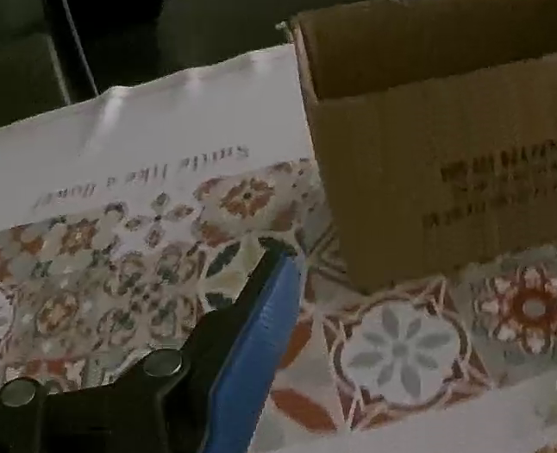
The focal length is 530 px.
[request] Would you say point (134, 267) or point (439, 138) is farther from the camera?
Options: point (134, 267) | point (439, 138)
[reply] point (134, 267)
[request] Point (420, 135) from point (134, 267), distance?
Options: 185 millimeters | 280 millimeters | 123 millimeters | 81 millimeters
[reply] 280 millimeters
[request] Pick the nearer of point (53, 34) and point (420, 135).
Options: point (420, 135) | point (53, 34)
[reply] point (420, 135)
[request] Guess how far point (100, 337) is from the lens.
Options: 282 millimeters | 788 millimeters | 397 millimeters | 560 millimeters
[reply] 397 millimeters
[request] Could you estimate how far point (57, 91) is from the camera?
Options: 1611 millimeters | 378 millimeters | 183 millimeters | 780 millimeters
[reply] 780 millimeters
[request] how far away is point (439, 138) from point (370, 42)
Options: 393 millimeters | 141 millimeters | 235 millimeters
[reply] 141 millimeters
